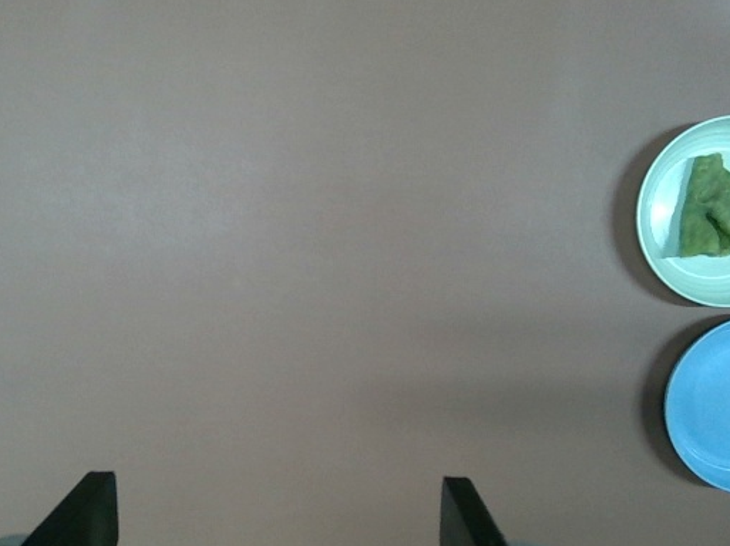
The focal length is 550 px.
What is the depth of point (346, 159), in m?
0.591
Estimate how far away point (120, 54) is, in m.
0.585
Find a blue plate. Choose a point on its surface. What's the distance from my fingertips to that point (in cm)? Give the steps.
Where the fingertips would meet: at (280, 503), depth ~ 16.4 cm
Blue plate: at (716, 387), depth ~ 60.3 cm
Ahead = object depth - fingertip depth = 60.3 - 16.4 = 43.9 cm
Right of the fingertips ~ 45.4 cm
Down from the fingertips ~ 4.0 cm
Straight-line distance = sqrt(ahead**2 + right**2 + down**2) = sqrt(43.9**2 + 45.4**2 + 4.0**2) = 63.3 cm
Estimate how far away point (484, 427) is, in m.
0.613
